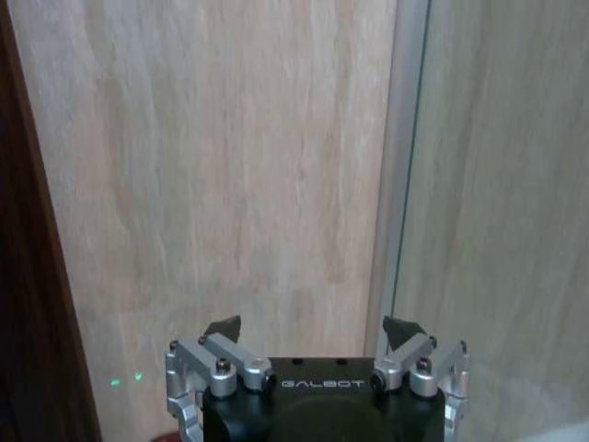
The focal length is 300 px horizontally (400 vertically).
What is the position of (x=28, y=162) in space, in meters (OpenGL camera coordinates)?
(-0.324, 0.058, -0.358)

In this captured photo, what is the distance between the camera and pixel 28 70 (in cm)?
34.9

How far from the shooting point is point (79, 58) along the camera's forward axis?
0.356m

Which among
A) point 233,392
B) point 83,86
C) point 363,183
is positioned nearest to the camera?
point 233,392

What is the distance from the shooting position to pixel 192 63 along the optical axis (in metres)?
0.380

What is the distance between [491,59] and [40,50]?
1.960ft

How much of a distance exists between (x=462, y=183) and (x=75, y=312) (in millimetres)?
622

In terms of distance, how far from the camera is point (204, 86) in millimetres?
389

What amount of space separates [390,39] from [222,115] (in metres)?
0.247

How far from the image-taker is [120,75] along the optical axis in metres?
0.369

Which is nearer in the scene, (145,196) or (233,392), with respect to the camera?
(233,392)

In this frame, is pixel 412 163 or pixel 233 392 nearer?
pixel 233 392

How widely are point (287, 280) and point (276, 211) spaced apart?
0.296ft

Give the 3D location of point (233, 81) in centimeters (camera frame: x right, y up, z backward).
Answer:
(-8.4, 14.3, -39.4)

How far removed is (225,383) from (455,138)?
18.89 inches

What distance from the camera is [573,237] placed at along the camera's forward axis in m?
0.552

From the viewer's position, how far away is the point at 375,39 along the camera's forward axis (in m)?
0.412

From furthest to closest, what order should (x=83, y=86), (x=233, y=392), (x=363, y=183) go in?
(x=363, y=183), (x=83, y=86), (x=233, y=392)

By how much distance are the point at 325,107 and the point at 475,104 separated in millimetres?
242

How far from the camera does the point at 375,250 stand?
485 millimetres

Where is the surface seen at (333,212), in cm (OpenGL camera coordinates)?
(5.7, 1.7, -46.8)

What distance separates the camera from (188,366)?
0.452ft

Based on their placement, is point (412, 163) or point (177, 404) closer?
point (177, 404)
